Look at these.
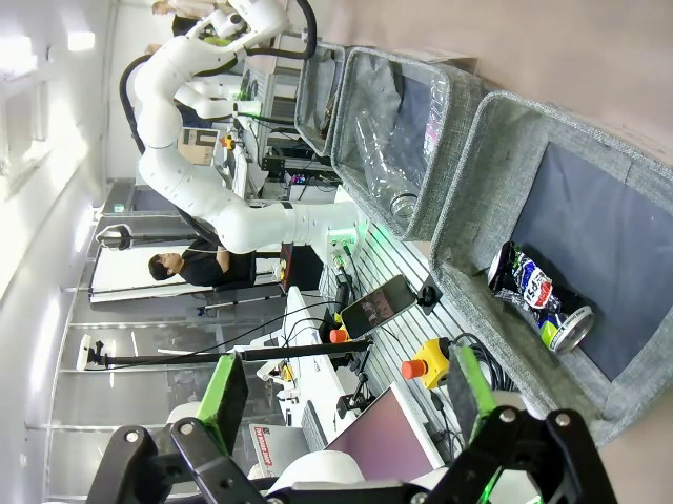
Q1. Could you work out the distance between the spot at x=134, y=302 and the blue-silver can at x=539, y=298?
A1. 401.7 centimetres

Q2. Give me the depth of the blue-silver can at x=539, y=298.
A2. 33.1 centimetres

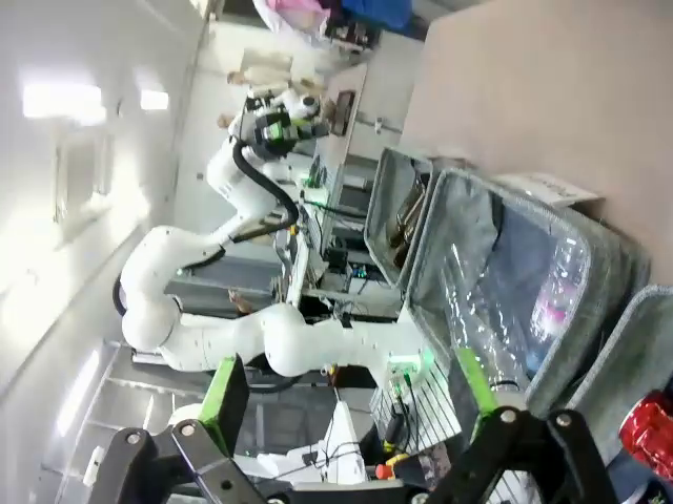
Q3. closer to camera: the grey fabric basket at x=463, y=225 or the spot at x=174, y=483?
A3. the spot at x=174, y=483

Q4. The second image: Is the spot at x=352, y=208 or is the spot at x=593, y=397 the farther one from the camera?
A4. the spot at x=352, y=208

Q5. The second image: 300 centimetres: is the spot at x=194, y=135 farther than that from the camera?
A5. yes

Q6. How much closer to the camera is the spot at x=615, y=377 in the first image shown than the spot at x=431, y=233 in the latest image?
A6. 26.8 centimetres

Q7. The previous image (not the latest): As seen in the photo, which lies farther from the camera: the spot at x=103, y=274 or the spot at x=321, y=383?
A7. the spot at x=103, y=274

